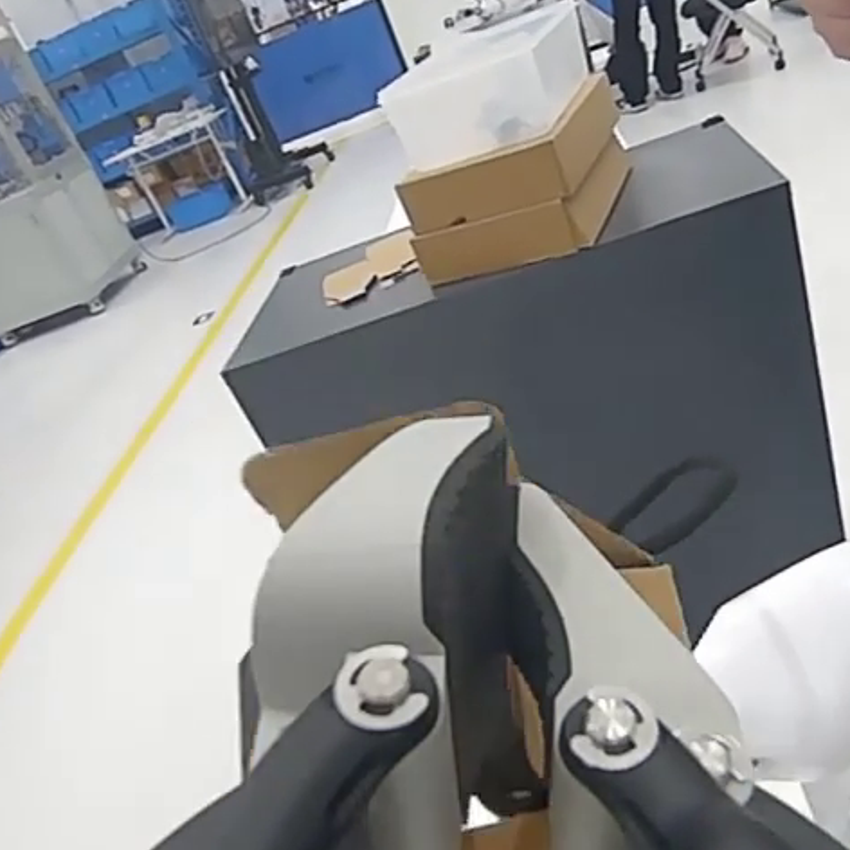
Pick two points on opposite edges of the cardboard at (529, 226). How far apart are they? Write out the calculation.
Physical span ≈ 28.3 cm
Endpoints: (425, 275), (625, 181)
Span in the image = √((625 − 425)² + (275 − 181)²) = 221 px
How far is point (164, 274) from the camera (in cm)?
547.7
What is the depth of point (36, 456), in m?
3.672
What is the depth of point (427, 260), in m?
1.063
